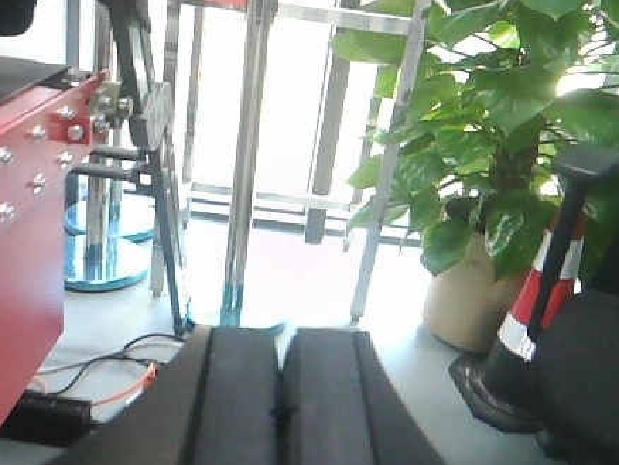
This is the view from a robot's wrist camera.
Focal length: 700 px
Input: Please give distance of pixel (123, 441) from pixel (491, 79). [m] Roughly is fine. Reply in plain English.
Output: Just about 1.4 m.
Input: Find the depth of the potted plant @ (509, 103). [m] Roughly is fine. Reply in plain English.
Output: Depth: 1.4 m.
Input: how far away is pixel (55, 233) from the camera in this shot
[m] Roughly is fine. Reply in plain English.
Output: Around 0.8 m.
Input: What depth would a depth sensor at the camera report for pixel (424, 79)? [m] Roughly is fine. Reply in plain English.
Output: Pixel (424, 79) sits about 1.7 m away.
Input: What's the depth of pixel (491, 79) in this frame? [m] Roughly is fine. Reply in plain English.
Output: About 1.4 m.
